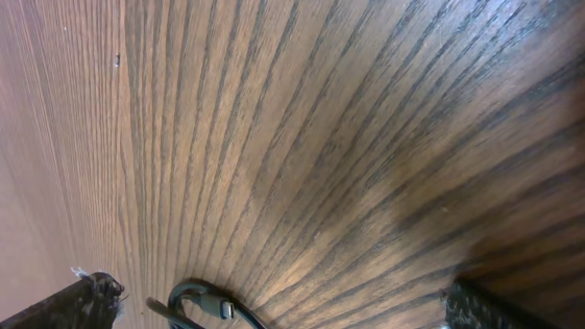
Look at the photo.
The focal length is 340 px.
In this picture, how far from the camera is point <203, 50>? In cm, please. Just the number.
11.9

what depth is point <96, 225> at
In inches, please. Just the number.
11.4

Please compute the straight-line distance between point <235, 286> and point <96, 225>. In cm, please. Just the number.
17.8

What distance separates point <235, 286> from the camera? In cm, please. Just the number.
17.8

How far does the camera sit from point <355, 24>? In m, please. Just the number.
0.083

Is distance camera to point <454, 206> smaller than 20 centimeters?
Yes

